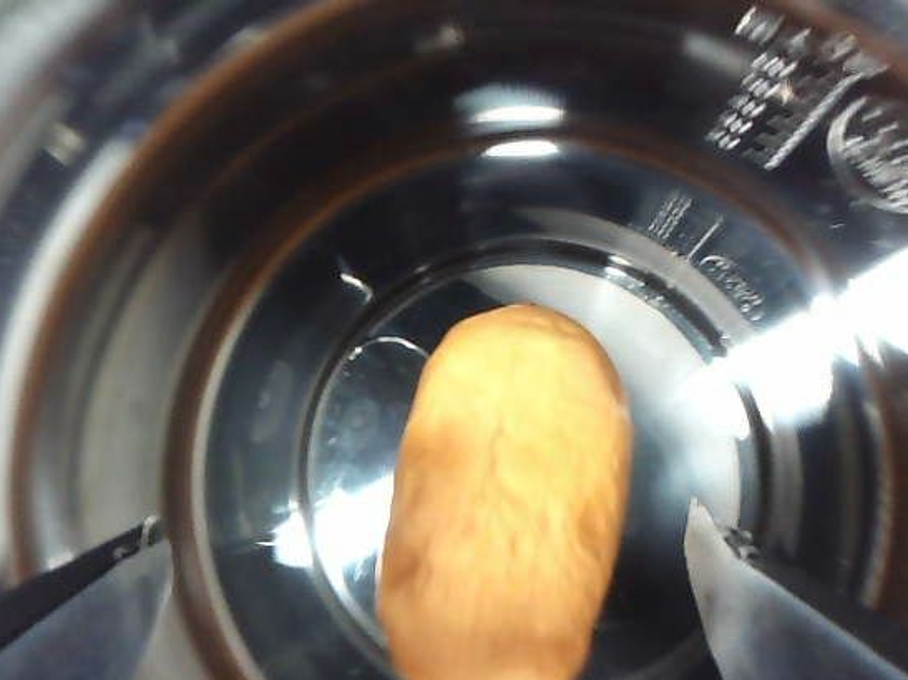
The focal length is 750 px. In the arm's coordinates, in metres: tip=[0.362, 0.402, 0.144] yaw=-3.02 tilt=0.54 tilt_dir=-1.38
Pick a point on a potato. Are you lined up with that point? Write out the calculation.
Potato: pixel (508, 514)
Going straight down, the gripper lands at: (437, 538)
Error right in the picture ~ 0.015 m
Error up in the picture ~ 0.005 m
Picture right, in the arm's axes = (cos(yaw), sin(yaw)) = (cos(-3.02), sin(-3.02)) = (-0.993, -0.121)
Picture up, in the arm's axes = (-sin(yaw), cos(yaw)) = (0.121, -0.993)
Move = error right * picture right + error up * picture up = 0.015 * (-0.993, -0.121) + 0.005 * (0.121, -0.993) = (-0.014, -0.007) m
Target = tip + move = (0.362, 0.402) + (-0.014, -0.007) = (0.348, 0.395) m
Distance to move = sqrt((-0.014)**2 + (-0.007)**2) = 0.016 m
Lined up (within 0.02 m)? 0.016 < 0.02, so yes
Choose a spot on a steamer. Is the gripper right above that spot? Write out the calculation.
Steamer: pixel (108, 247)
Going straight down, the gripper lands at: (437, 538)
Error right in the picture ~ -0.062 m
Error up in the picture ~ 0.055 m
Picture right, in the arm's axes = (cos(yaw), sin(yaw)) = (cos(-3.02), sin(-3.02)) = (-0.993, -0.121)
Picture up, in the arm's axes = (-sin(yaw), cos(yaw)) = (0.121, -0.993)
Move = error right * picture right + error up * picture up = -0.062 * (-0.993, -0.121) + 0.055 * (0.121, -0.993) = (0.068, -0.047) m
Target = tip + move = (0.362, 0.402) + (0.068, -0.047) = (0.430, 0.355) m
Distance to move = sqrt(0.068**2 + (-0.047)**2) = 0.083 m
Lined up (within 0.02 m)? 0.083 >= 0.02, so no
